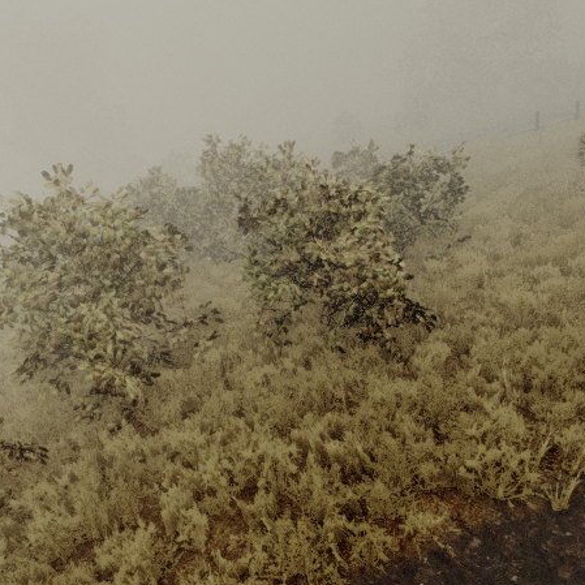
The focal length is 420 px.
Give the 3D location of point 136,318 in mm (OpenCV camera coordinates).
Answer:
(-2775, 479, 7065)

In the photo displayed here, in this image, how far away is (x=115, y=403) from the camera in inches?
267

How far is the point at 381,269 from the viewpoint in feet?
20.0

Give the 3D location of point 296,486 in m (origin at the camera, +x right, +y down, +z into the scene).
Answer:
(0.03, 2.13, 4.41)

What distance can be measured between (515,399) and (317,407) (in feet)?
8.20

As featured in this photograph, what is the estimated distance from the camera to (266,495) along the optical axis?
14.9ft

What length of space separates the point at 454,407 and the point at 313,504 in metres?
2.23

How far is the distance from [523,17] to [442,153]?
26231mm

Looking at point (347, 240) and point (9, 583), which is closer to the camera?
point (9, 583)

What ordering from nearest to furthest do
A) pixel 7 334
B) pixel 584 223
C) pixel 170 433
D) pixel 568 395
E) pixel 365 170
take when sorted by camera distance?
pixel 568 395 < pixel 170 433 < pixel 584 223 < pixel 7 334 < pixel 365 170

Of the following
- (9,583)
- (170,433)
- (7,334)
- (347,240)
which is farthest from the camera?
(7,334)

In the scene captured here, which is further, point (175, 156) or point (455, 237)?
point (175, 156)

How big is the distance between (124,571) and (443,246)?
9462mm

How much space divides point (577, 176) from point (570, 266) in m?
7.73

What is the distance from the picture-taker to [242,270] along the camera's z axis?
682cm

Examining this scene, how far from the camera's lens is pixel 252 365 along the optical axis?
281 inches

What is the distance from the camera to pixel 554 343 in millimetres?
6184

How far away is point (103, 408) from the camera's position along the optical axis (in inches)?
259

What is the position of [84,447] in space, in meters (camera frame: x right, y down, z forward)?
(-3.24, 2.41, 5.95)

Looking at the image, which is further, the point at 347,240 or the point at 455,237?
the point at 455,237

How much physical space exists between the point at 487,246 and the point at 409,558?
770 centimetres

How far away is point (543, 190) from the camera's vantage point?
12.4m
